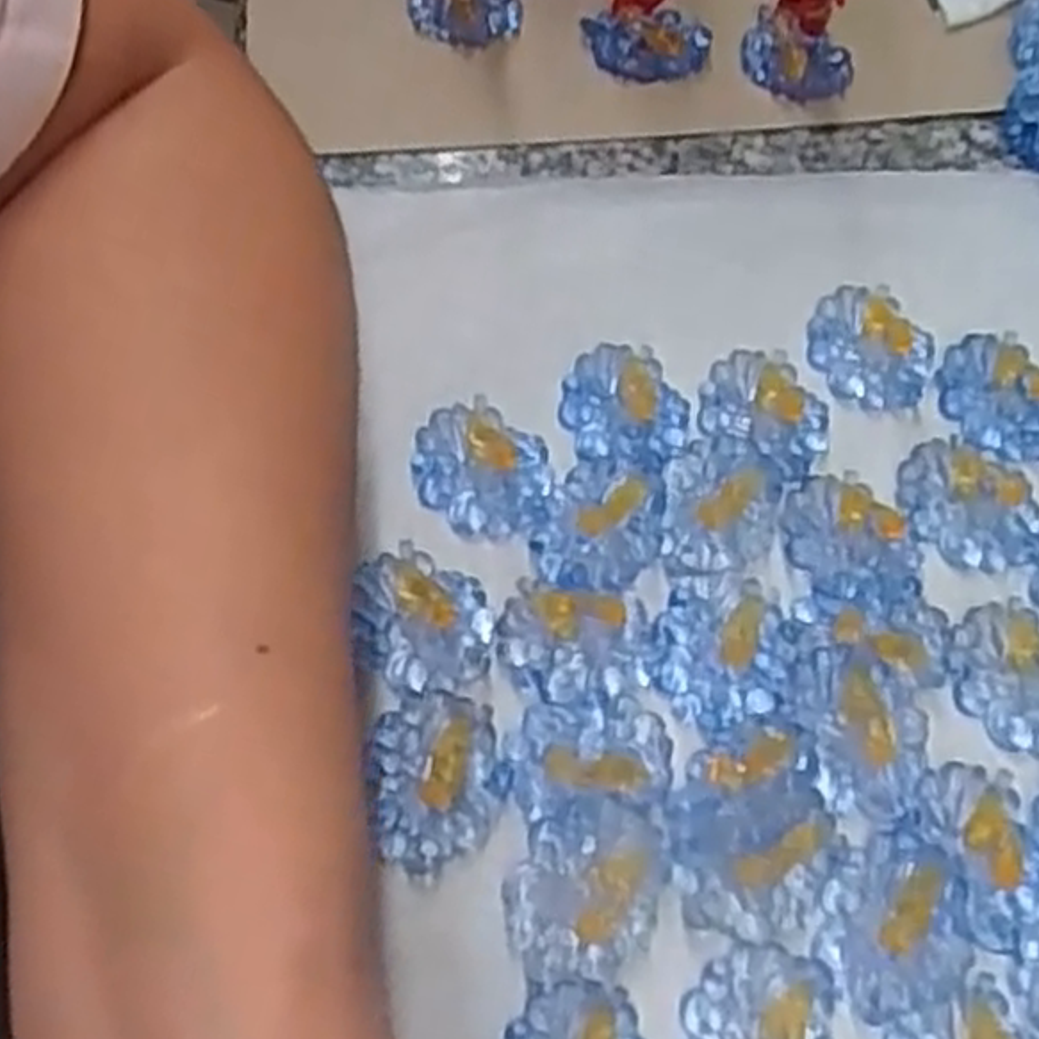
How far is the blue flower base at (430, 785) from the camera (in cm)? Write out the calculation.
Edge pixels: (433, 693), (432, 878)
Real size ≈ 3.9 cm
Size in pixels = sqrt((433 - 432)^2 + (878 - 693)^2) = 185 px
Focal length ≈ 1290 px
Distance from the camera = focal length * real size / size in pixels = 1290 * 3.9 / 185 = 27.2 cm
